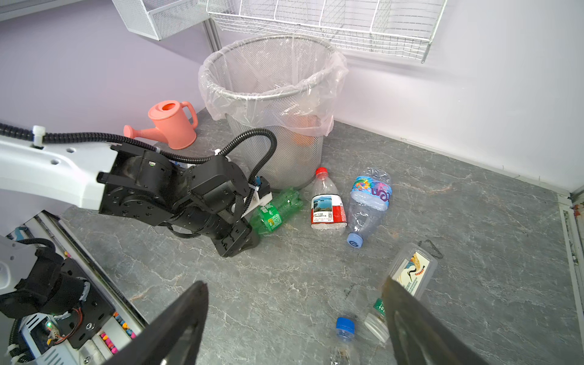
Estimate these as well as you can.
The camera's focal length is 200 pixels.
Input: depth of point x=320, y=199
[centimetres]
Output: Looking through the camera, point x=320, y=199 is about 48.5 cm away.
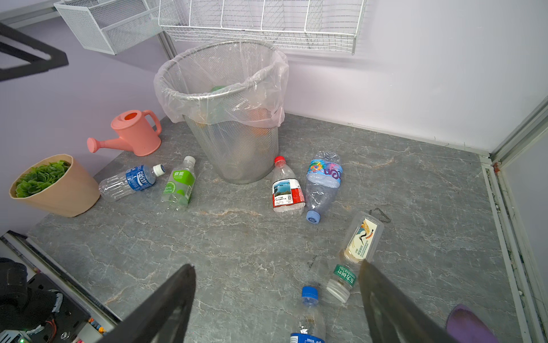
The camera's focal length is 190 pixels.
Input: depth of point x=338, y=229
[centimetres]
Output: Looking through the camera, point x=338, y=229 is about 45.9 cm away.
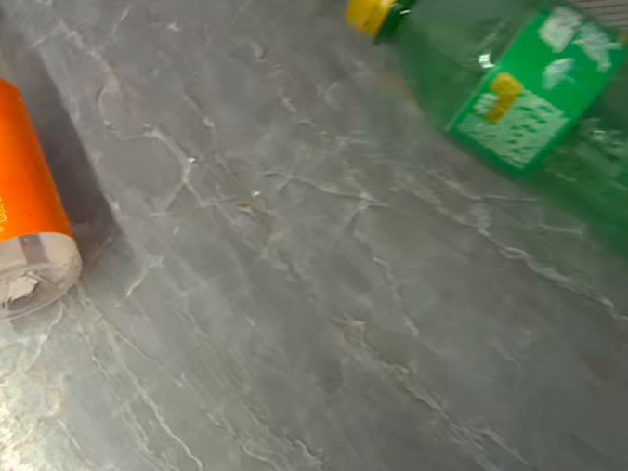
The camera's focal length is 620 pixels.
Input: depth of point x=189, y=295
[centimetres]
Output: Looking through the camera, point x=189, y=295 is about 27.8 cm away.
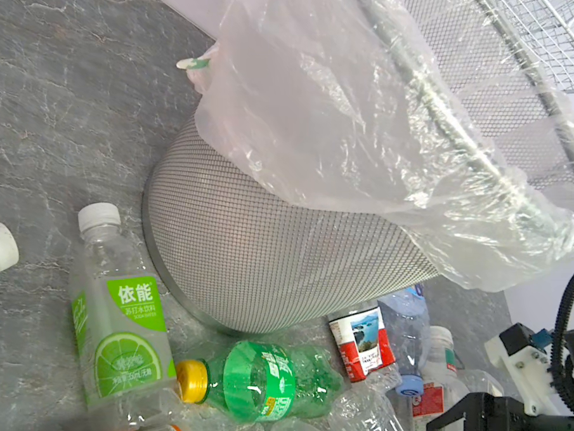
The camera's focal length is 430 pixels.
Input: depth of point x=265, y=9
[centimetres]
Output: Looking through the camera, point x=265, y=9 is about 20.4 cm away.
